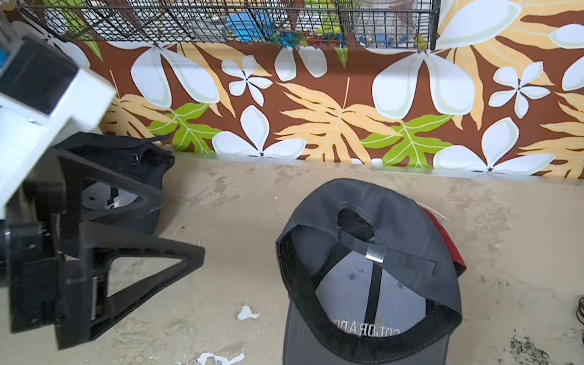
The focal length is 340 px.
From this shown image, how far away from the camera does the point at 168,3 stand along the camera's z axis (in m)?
0.658

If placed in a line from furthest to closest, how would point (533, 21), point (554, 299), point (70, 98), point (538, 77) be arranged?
point (538, 77) > point (533, 21) > point (554, 299) > point (70, 98)

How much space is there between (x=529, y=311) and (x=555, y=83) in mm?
359

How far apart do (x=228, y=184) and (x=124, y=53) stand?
0.314 m

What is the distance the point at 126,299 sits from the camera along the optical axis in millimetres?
238

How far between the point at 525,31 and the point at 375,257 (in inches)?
16.40

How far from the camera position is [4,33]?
0.803 m

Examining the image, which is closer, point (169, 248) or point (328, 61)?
point (169, 248)

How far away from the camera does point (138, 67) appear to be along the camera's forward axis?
77.4 cm

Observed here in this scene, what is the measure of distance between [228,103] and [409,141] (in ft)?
1.262

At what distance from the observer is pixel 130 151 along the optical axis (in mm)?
724

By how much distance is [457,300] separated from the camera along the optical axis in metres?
0.310

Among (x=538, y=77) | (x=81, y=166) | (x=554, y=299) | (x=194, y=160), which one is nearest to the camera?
(x=81, y=166)

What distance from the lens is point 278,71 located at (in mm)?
672

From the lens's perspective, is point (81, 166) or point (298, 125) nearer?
point (81, 166)

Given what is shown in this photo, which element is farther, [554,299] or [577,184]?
[577,184]

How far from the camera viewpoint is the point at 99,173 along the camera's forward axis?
0.304 m

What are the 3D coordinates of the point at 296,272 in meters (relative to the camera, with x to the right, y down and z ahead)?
(0.007, 0.093, 0.372)

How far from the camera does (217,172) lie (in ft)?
2.527

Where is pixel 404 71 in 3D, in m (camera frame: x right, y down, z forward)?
(0.203, -0.184, 0.585)

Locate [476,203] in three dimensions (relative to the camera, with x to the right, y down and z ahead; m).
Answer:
(0.338, 0.036, 0.565)

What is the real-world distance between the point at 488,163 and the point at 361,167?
0.263 metres

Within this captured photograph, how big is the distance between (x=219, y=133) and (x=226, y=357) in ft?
1.579
